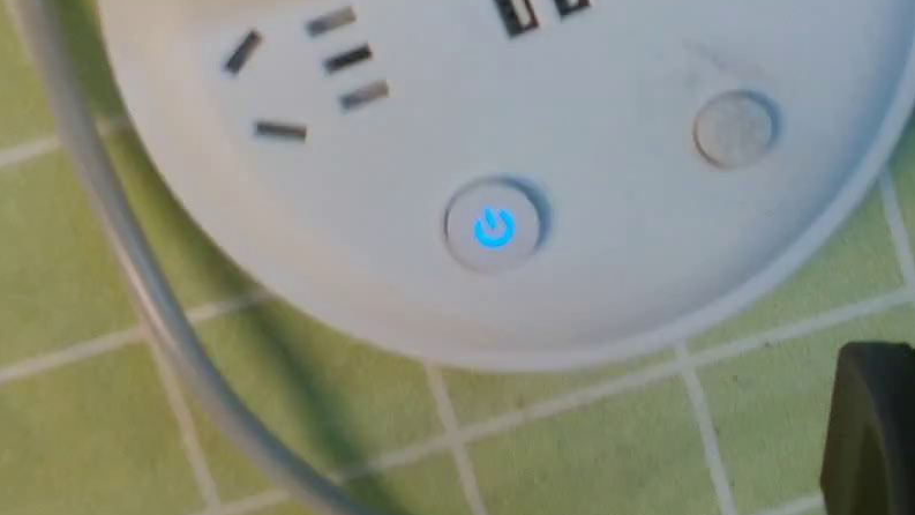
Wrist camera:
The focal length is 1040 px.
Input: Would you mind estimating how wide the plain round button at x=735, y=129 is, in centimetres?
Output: 1.4 centimetres
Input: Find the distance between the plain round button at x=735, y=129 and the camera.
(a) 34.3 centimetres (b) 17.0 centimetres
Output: (b) 17.0 centimetres
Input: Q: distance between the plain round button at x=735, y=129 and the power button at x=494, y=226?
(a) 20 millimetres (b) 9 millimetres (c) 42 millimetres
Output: (c) 42 millimetres
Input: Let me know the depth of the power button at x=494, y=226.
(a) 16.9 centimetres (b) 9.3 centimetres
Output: (a) 16.9 centimetres
